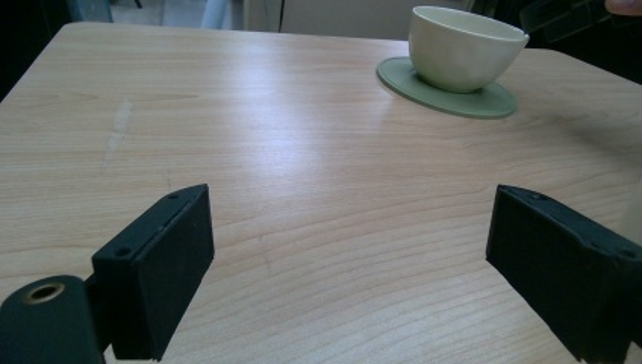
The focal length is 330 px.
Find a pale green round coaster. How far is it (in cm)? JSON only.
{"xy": [489, 102], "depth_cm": 35.3}
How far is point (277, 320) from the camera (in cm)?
13.7
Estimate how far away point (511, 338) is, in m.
0.145
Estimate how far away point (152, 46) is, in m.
0.345
